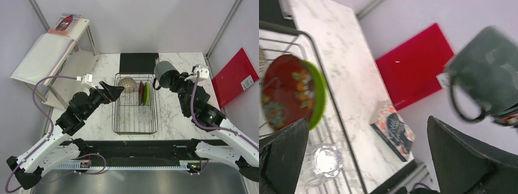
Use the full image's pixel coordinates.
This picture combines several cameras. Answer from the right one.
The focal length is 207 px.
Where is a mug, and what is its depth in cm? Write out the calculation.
Position in the image: (493, 76)
Edges: (461, 50), (513, 105)
Apparent size = sqrt((513 - 461)^2 + (105 - 50)^2) = 76 px
True size ≈ 8.9 cm
Depth = focal length * true size / apparent size = 207 * 8.9 / 76 = 24.2 cm
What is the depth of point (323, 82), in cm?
38.8
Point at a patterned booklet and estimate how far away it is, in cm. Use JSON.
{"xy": [395, 128], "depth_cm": 74.5}
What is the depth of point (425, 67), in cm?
79.5
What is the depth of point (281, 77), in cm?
40.2
